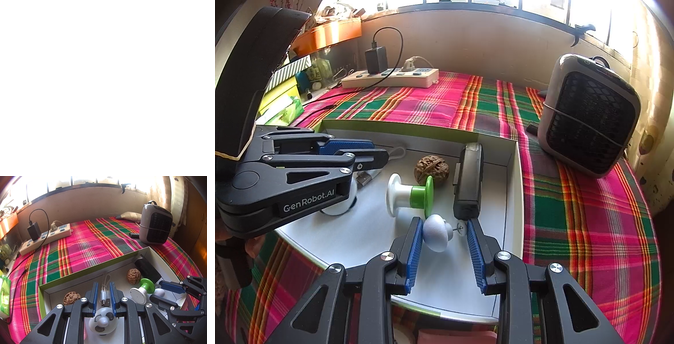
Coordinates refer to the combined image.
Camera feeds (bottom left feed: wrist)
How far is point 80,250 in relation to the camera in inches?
8.08

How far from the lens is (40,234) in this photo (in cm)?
23.3

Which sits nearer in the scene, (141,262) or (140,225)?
(141,262)

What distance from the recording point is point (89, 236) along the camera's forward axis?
0.254 meters

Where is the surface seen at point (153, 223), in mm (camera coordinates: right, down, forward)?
(137, -113, 166)

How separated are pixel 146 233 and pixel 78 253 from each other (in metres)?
0.201

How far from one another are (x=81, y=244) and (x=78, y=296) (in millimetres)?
160

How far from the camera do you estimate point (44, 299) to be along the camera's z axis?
97mm

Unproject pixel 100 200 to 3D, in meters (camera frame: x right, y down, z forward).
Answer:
(-0.019, -0.369, 0.358)

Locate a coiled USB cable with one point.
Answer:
(105, 289)

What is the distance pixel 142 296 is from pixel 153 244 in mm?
199

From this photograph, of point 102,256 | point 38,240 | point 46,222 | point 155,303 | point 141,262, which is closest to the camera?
point 155,303

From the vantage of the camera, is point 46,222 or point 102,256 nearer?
point 102,256

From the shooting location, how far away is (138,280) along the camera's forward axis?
12.7cm

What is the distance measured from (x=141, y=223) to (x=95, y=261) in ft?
0.562

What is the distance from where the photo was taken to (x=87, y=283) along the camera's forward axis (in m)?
0.144

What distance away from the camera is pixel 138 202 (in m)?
0.413

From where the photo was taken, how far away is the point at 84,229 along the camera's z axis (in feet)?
0.967

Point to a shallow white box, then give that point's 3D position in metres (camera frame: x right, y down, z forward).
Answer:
[91,274], at (-0.021, 0.018, 0.137)
